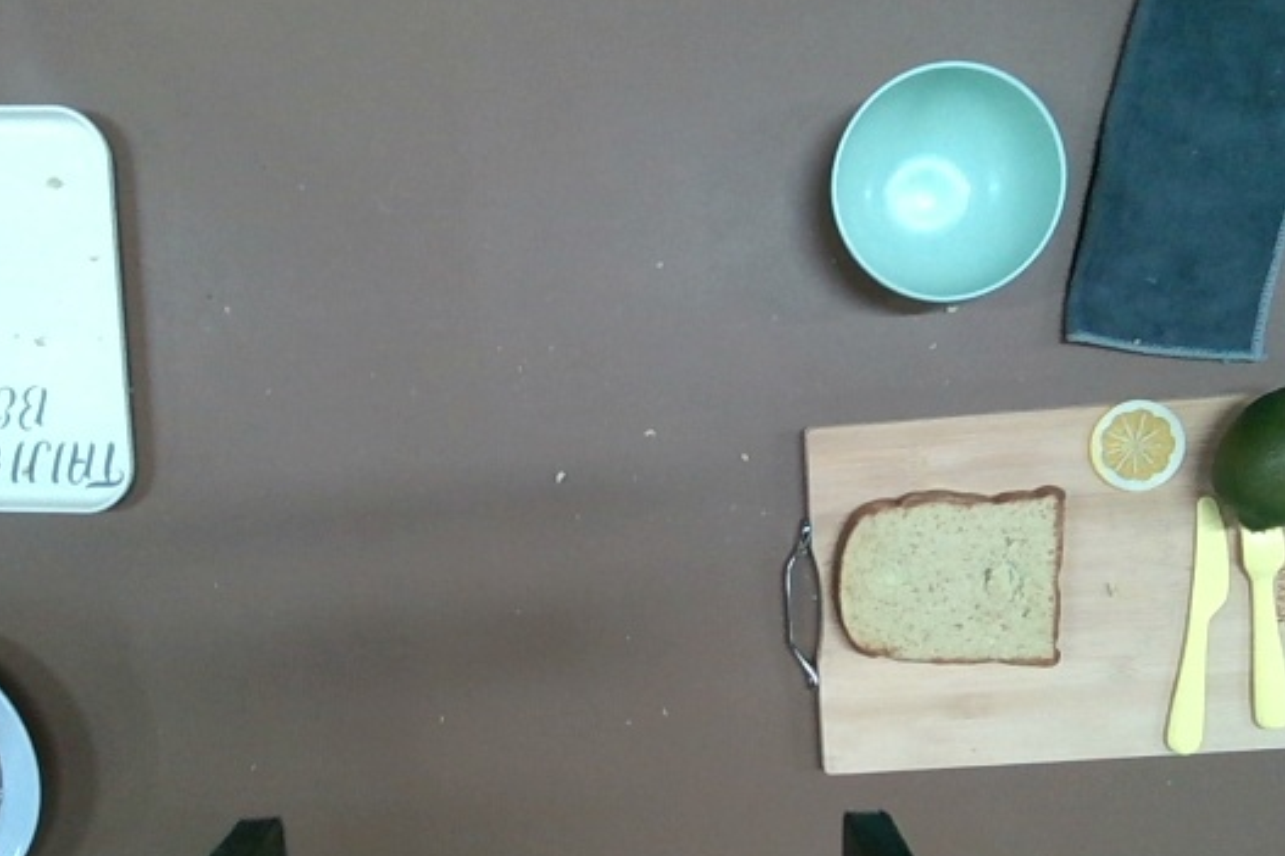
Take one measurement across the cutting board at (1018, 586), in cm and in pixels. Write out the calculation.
Actual span ≈ 23.6 cm
Edges: (822, 597), (1189, 578)
Span in the image = √((1189 − 822)² + (597 − 578)²) = 367 px
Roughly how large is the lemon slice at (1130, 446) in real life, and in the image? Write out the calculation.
Actual span ≈ 6.0 cm
Edges: (1091, 446), (1186, 446)
Span in the image = 1186 − 1091 = 95 px
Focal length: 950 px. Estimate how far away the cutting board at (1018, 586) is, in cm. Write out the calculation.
Depth = focal length × actual span / span in the image = 950 × 23.6 / 367 = 61.1 cm
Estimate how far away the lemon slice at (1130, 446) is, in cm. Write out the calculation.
Depth = focal length × actual span / span in the image = 950 × 6.0 / 95 = 60.0 cm
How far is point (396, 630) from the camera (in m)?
0.653
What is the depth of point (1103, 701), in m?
0.620
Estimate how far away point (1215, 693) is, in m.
0.615
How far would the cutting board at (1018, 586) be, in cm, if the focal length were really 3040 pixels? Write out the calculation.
Depth = focal length × actual span / span in the image = 3040 × 23.6 / 367 = 195.5 cm
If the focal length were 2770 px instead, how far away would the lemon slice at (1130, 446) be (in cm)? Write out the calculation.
Depth = focal length × actual span / span in the image = 2770 × 6.0 / 95 = 174.9 cm
